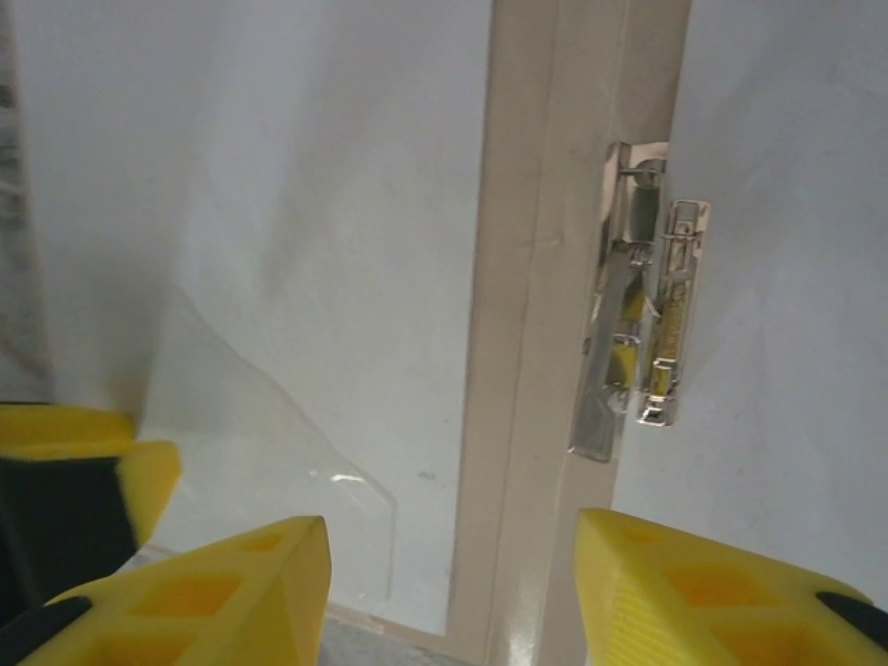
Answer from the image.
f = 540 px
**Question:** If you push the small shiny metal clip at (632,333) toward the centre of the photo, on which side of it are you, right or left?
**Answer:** Right

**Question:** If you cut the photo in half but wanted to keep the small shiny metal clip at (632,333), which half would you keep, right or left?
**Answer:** Right

